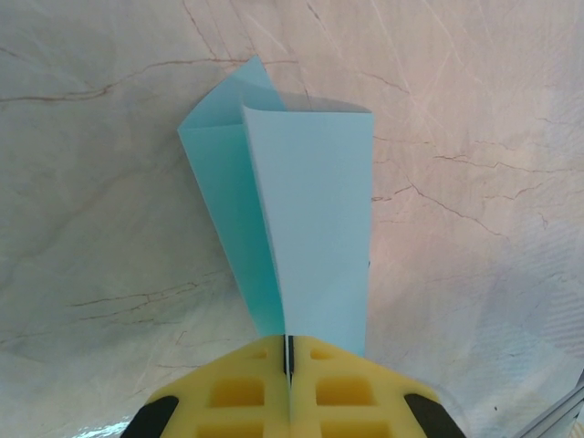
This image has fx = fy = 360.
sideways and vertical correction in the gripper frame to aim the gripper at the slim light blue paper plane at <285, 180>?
1 millimeter left, then 36 millimeters up.

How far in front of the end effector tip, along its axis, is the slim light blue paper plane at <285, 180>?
33 millimeters.

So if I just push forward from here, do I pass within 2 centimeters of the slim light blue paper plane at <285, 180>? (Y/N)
N.

